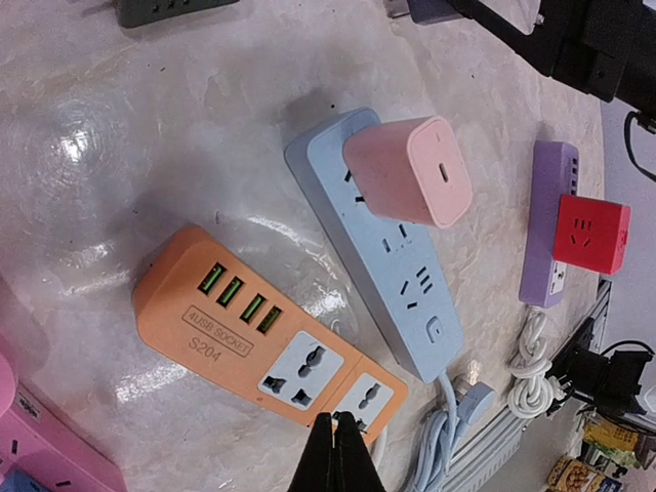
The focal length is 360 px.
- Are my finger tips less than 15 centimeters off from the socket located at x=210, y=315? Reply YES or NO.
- YES.
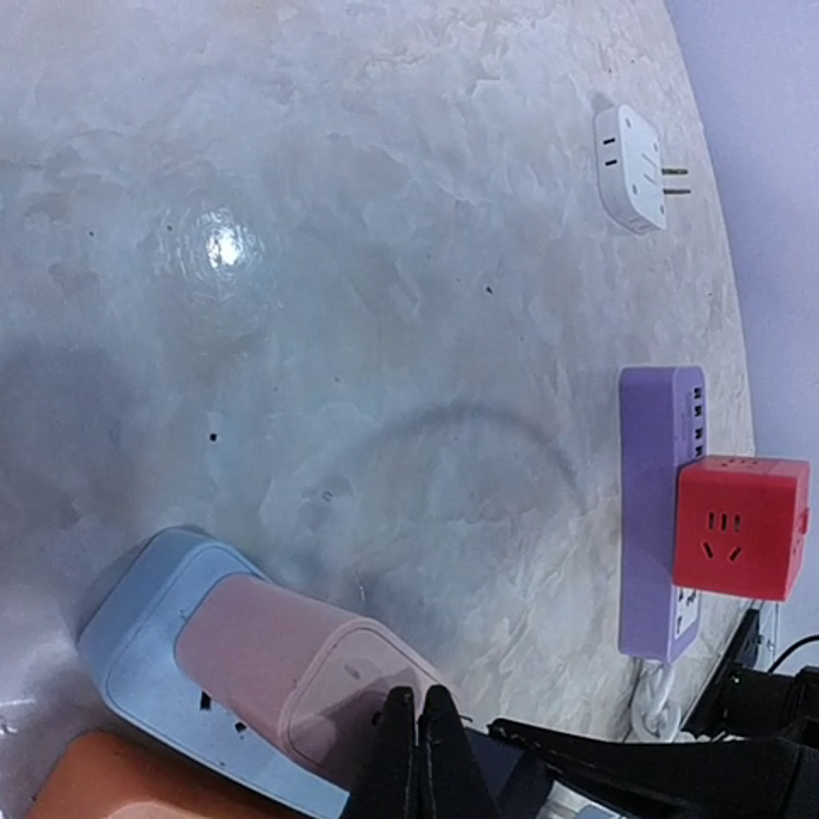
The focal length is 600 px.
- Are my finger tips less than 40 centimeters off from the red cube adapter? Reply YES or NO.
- YES.
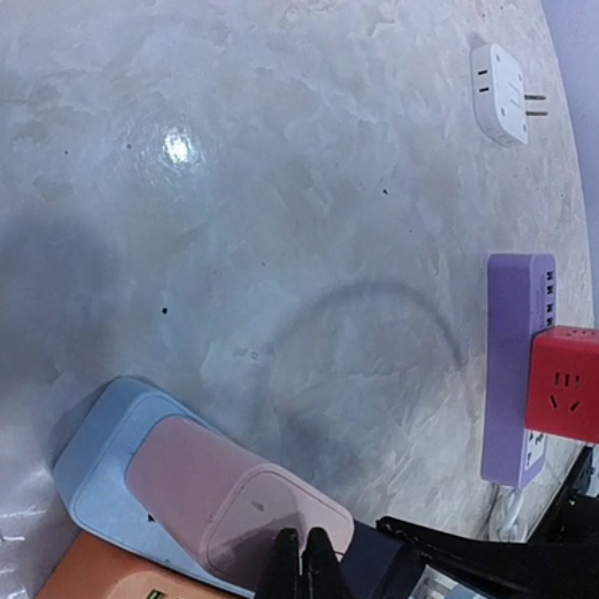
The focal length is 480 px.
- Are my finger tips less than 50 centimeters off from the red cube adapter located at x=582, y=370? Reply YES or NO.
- YES.
